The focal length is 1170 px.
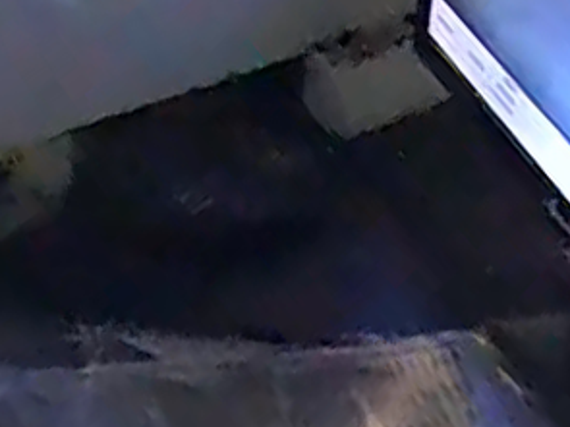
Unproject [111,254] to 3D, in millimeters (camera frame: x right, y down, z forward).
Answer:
(-127, 29, 876)

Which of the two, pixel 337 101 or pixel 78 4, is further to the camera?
pixel 337 101

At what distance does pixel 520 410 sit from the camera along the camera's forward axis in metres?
0.726

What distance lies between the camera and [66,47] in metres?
0.811

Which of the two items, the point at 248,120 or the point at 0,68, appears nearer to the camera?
the point at 0,68

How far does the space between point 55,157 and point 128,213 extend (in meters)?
0.068

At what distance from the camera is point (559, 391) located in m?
0.747

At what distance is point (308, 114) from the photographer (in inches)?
36.43

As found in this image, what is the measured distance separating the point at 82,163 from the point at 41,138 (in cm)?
3.5

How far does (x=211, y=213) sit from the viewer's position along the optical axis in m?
0.899

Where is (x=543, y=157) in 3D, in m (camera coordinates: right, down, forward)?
(0.174, -0.037, 0.780)

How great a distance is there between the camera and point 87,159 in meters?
0.858

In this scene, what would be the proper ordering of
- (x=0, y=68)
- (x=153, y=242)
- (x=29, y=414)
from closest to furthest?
(x=29, y=414) → (x=0, y=68) → (x=153, y=242)

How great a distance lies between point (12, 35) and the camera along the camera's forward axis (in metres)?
0.783

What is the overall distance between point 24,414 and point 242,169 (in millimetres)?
268

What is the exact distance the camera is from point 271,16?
0.908 metres

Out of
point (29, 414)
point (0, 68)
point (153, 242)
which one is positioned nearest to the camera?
point (29, 414)

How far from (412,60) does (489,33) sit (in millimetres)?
155

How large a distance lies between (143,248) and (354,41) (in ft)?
0.785

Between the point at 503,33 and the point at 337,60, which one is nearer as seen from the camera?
the point at 503,33

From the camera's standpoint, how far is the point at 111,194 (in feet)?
2.846

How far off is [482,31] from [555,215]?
15.0 centimetres

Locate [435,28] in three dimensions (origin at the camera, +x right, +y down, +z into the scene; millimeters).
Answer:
(113, -139, 870)
